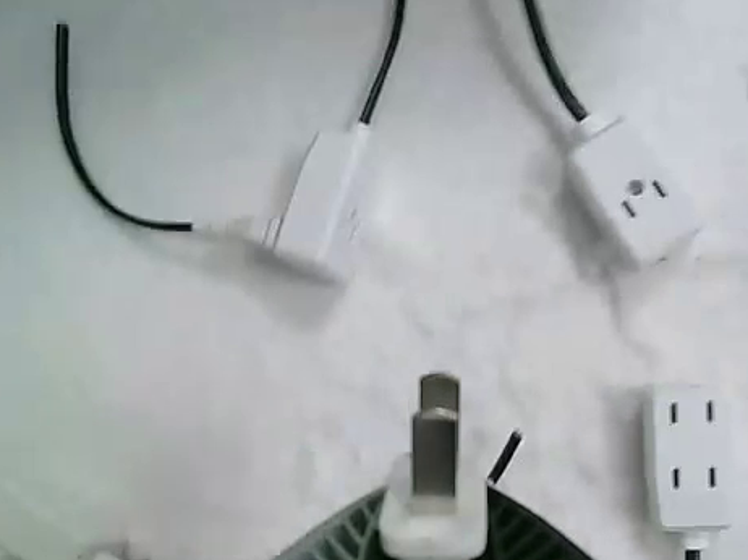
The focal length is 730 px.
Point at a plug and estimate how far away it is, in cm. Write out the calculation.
Location: (635, 199)
Endpoints: (578, 128), (674, 248)
Size in pixels = √((674 − 578)² + (248 − 128)²) = 154 px
True size ≈ 5.4 cm
Distance = focal length × true size ÷ size in pixels = 730 × 5.4 ÷ 154 = 25.6 cm
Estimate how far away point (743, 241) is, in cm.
25.3
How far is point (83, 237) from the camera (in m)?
0.288
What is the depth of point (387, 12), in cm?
26.6
